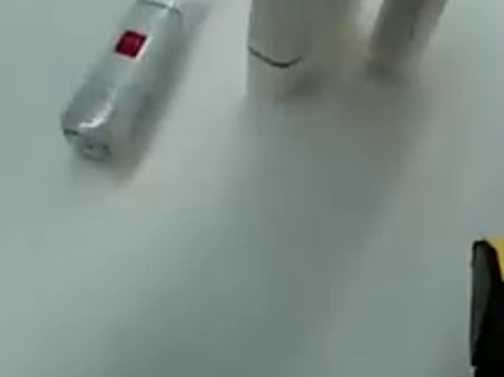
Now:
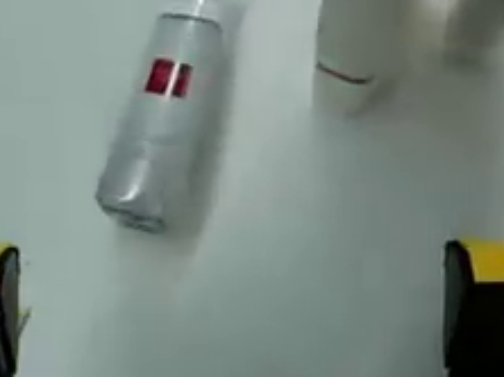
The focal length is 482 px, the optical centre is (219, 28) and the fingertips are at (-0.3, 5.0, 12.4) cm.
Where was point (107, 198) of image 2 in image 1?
[71, 124]
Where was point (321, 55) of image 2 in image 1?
[250, 40]
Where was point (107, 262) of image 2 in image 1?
[62, 179]
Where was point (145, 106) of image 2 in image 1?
[114, 63]
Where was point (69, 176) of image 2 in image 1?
[42, 113]
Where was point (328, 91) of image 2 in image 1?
[258, 74]
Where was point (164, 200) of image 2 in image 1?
[112, 135]
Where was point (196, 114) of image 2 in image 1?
[148, 76]
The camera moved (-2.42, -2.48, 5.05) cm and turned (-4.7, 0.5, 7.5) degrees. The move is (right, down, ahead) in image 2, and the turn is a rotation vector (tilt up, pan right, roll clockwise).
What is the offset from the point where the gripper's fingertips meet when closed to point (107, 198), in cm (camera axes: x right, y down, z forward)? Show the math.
Same point in image 1: (71, 124)
Lens distortion: noticeable, but triangulation still works here
Without the rotation = (71, 124) rotated by (4.7, -0.5, -7.5) degrees = (80, 102)
Parallax in y = 102 - 198 = -96 px
Pixels from centre = 102 - 28 = 74 px
Depth = (focal length × move down - pixels from centre × move ahead) / parallax = (482 × (-2.48) - 74 × 5.05) / (-96) = (-1195.36 - 373.7) / (-96) = -1569.06 / (-96) = 16.3 cm
Right of the camera ≈ -4.0 cm
Down from the camera ≈ 6.2 cm
Offset = (right, down, depth) - fingertips = (-4.0, 6.2, 16.3) - (-0.3, 5.0, 12.4) = (-3.7, 1.2, 3.9) cm
Would the fingertips close on that exact spot? no
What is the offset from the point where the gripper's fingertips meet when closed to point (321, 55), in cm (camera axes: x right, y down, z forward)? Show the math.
Same point in image 1: (250, 40)
Lens distortion: small
Without the rotation = (250, 40) rotated by (4.7, -0.5, -7.5) degrees = (245, -3)
Parallax in x = 245 - 321 = -76 px
Pixels from centre = 245 - 219 = 26 px
Depth = (focal length × move right - pixels from centre × move ahead) / parallax = (482 × (-2.42) - 26 × 5.05) / (-76) = (-1166.44 - 131.3) / (-76) = -1297.74 / (-76) = 17.1 cm
Right of the camera = (x - centre x) × depth / focal length = (321 - 219) × 17.1 / 482 = 3.6 cm
Down from the camera = (y - centre y) × depth / focal length = (55 - 28) × 17.1 / 482 = 1.0 cm
Offset = (right, down, depth) - fingertips = (3.6, 1.0, 17.1) - (-0.3, 5.0, 12.4) = (3.9, -4.0, 4.7) cm
Would the fingertips close on that exact spot? no
